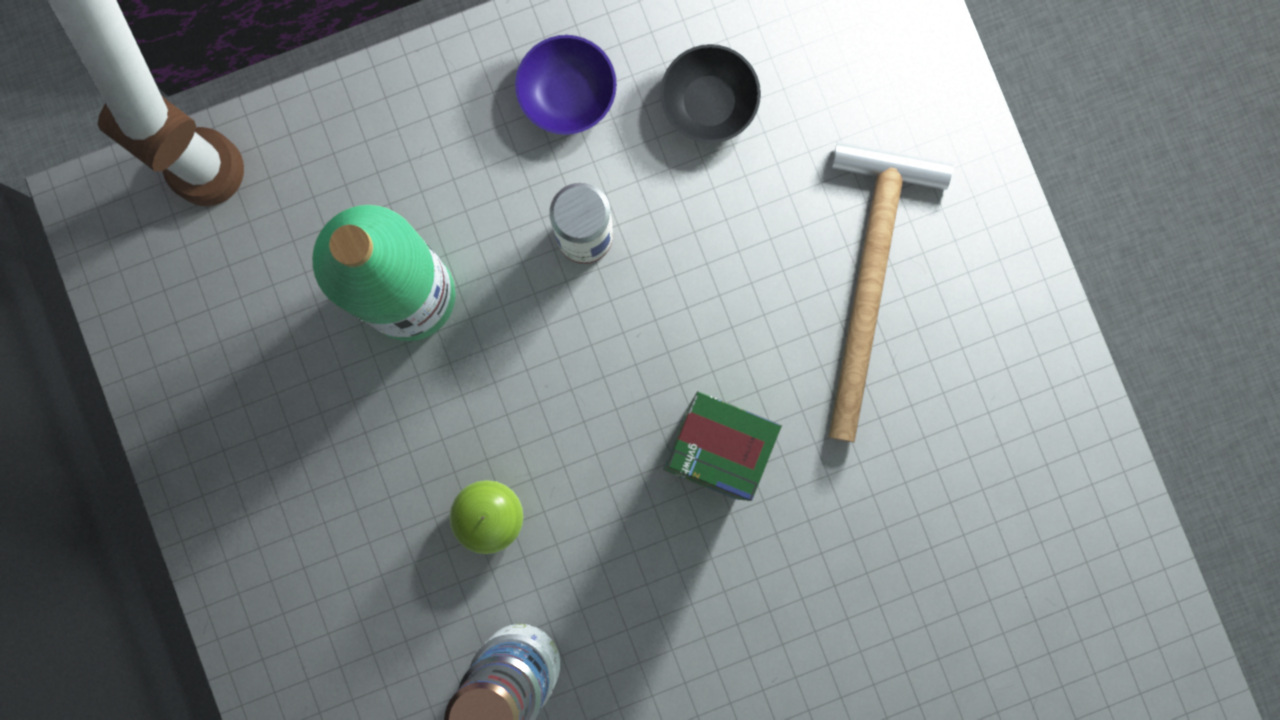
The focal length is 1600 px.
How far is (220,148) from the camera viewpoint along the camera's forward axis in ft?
4.869

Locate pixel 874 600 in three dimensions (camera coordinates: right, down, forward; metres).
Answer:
(0.218, 0.224, 1.486)

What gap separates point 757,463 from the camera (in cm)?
128.1

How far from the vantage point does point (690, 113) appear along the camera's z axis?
4.983 feet

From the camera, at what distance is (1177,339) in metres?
2.388

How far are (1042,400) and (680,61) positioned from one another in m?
0.466

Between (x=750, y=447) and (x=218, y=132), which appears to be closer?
(x=750, y=447)

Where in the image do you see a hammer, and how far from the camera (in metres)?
(874, 263), 1.486 metres

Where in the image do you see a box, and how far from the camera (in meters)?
[722,447], 1.282 meters

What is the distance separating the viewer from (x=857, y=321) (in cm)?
148.3

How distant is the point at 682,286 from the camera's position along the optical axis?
1509 millimetres

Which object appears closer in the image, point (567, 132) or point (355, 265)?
point (355, 265)

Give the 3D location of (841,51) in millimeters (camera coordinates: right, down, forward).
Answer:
(193, -295, 1528)

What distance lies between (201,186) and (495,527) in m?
0.419

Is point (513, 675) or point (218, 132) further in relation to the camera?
point (218, 132)

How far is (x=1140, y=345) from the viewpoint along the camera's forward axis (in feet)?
7.833

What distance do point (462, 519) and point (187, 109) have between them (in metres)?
1.228

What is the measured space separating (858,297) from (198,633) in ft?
2.257

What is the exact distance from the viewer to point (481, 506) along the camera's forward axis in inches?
56.38
